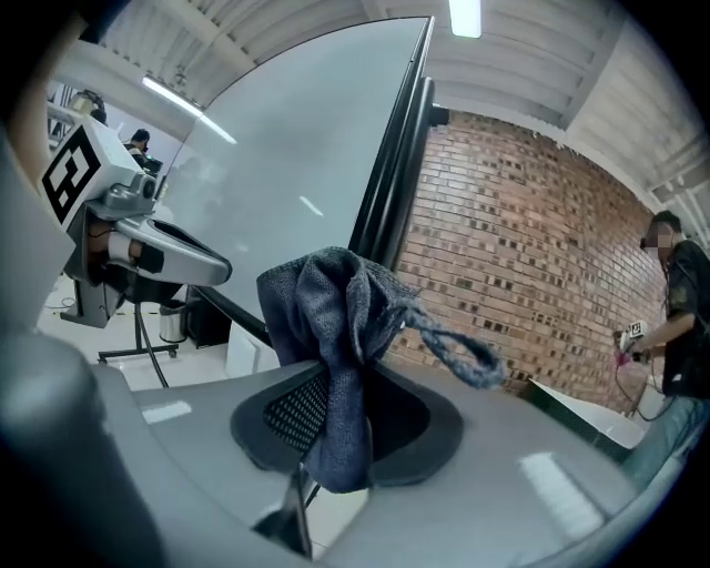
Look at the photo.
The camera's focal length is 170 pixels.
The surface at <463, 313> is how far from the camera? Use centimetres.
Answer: The surface at <463, 313> sits about 79.2 cm away.
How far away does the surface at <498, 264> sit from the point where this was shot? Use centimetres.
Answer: Around 73.8 cm.
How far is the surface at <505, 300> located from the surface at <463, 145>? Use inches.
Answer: Looks like 40.0 in.
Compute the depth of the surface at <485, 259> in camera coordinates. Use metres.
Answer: That's 0.766 m.
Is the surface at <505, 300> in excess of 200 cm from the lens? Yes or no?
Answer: No
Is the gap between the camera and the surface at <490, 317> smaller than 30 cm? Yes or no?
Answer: No
